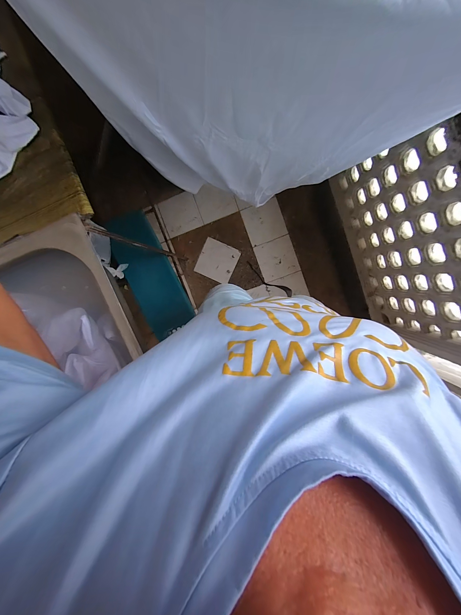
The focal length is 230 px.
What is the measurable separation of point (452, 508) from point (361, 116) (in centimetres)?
43.8

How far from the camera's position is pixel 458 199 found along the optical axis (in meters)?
0.553

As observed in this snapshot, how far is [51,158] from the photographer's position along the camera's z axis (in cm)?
42.4

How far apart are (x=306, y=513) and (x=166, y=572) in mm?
69

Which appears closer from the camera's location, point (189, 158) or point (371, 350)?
point (371, 350)

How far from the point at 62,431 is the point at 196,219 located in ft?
4.001

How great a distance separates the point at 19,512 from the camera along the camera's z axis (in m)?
0.118

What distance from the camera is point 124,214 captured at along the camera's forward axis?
4.416 feet

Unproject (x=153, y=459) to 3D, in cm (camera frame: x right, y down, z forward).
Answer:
(-4.6, 9.2, 14.1)

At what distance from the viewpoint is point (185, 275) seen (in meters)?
1.281

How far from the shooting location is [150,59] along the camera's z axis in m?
0.272

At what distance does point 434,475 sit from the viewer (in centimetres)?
12.5

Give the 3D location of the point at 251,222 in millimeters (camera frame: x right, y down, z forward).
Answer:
(112, -445, 1226)

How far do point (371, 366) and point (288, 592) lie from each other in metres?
0.143

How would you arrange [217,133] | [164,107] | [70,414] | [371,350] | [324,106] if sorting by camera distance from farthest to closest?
[217,133] → [164,107] → [324,106] → [371,350] → [70,414]

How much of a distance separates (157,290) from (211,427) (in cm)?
89.8

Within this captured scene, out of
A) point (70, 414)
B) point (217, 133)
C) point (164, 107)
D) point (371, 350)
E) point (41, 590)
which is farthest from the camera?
point (217, 133)

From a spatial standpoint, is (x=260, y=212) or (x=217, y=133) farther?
(x=260, y=212)

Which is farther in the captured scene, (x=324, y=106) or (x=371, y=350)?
(x=324, y=106)

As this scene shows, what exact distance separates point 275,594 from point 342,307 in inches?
48.95

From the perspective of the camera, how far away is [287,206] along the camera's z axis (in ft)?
3.895

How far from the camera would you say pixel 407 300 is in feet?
2.896

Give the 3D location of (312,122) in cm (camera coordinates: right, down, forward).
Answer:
(13.1, -29.4, 37.3)
